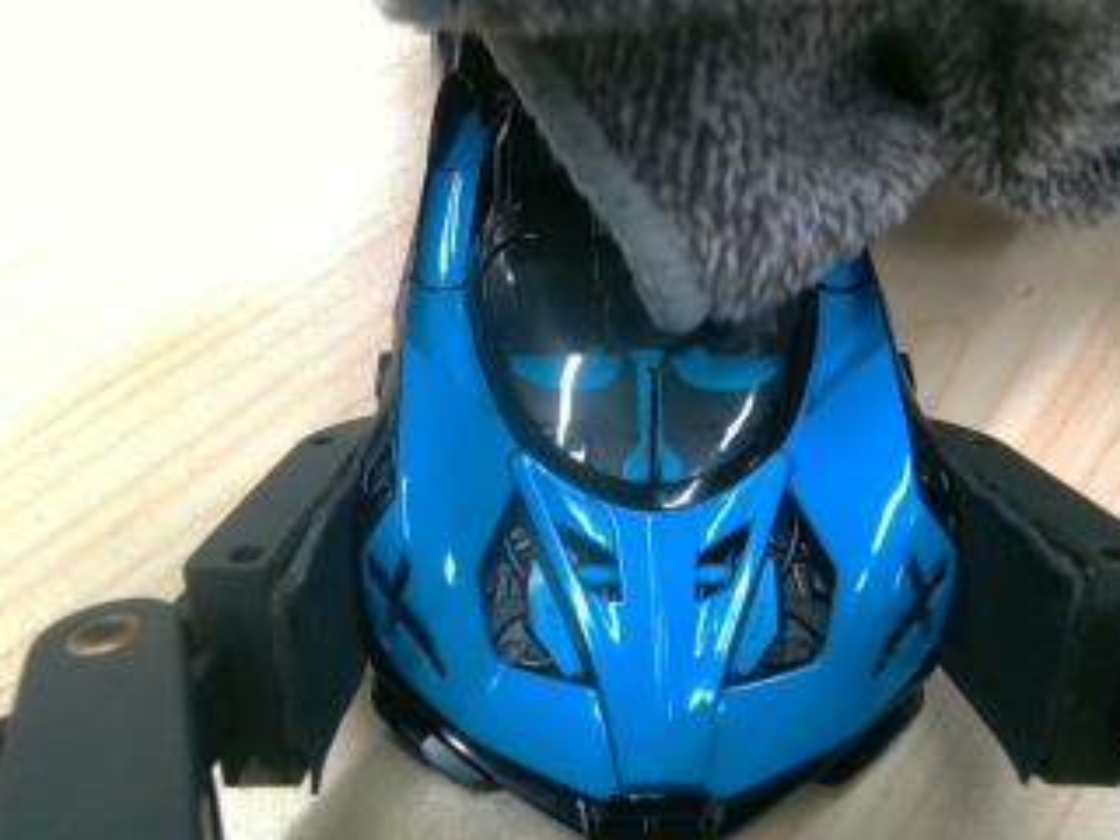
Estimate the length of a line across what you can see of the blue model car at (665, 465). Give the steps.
Physical span: about 5.9 cm
Endpoints: (384, 406), (948, 526)
Span in the image = sqrt((948 - 384)^2 + (526 - 406)^2) = 577 px
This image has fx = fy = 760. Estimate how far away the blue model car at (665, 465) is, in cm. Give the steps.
Distance = focal length * physical span / span in the image = 760 * 5.9 / 577 = 7.8 cm
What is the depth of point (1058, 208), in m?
0.105
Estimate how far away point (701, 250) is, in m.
0.077
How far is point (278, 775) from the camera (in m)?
0.067
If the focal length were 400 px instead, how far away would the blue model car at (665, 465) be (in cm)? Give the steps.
Distance = focal length * physical span / span in the image = 400 * 5.9 / 577 = 4.1 cm
